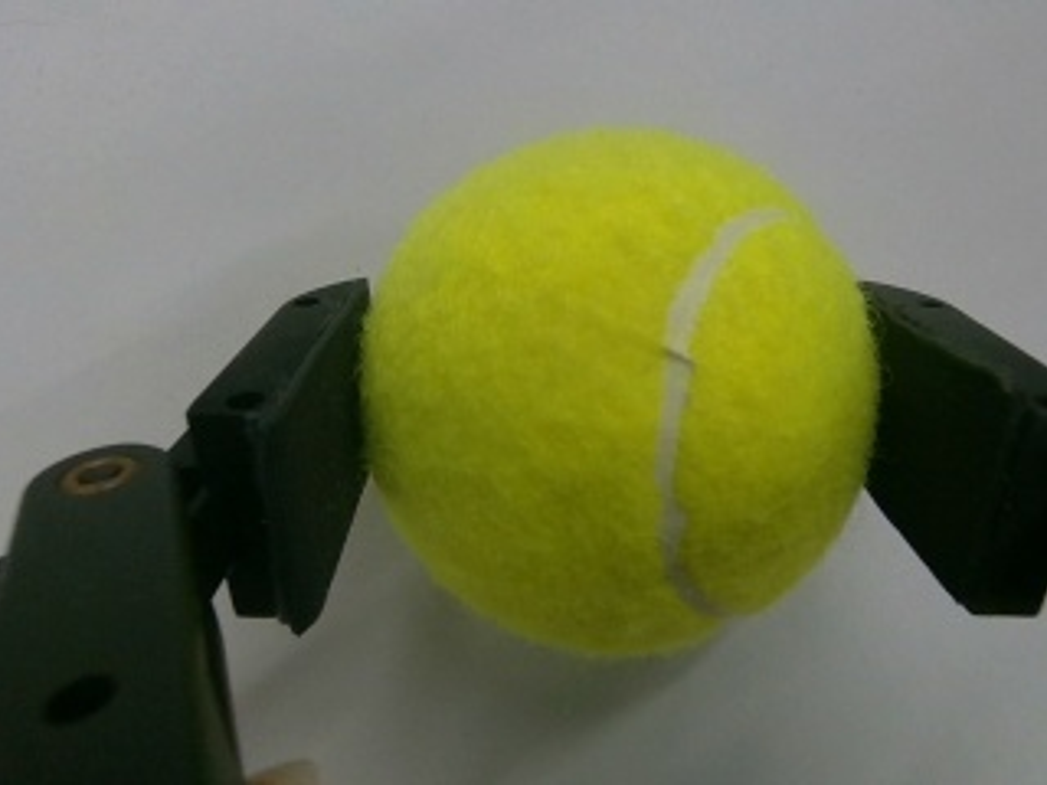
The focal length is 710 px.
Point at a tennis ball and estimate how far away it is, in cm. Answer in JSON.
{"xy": [600, 328], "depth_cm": 7.2}
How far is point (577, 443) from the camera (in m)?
0.072
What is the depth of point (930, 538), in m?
0.089
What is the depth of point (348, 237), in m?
0.125
